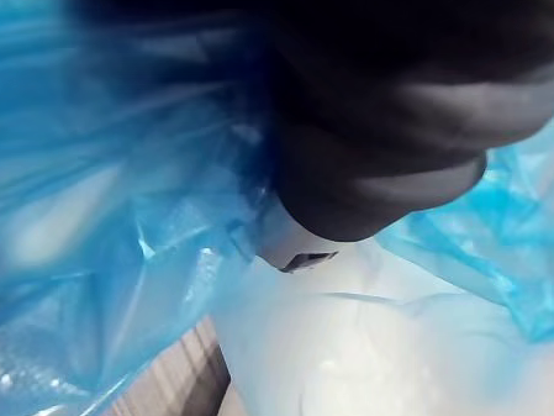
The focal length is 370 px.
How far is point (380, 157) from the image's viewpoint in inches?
3.05

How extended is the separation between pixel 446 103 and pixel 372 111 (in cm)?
1.3

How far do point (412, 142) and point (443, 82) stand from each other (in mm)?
13

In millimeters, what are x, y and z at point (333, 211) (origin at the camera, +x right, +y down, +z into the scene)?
(14, 1, 89)

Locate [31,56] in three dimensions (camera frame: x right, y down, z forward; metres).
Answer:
(-0.058, -0.036, 0.088)

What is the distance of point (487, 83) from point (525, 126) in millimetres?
15

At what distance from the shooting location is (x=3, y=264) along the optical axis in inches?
4.07

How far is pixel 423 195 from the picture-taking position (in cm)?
8.4

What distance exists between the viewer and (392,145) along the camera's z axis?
73 mm

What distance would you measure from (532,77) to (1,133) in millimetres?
116

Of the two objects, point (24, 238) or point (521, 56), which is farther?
point (24, 238)

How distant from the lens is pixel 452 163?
7.8 centimetres

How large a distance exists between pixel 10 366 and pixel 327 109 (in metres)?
0.108

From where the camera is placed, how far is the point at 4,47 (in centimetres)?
8.7

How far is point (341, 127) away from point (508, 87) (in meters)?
0.030

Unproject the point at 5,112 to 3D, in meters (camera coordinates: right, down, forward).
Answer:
(-0.067, -0.024, 0.093)

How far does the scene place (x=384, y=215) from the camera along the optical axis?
8.8 cm

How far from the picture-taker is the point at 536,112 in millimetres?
67

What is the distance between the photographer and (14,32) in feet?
0.281
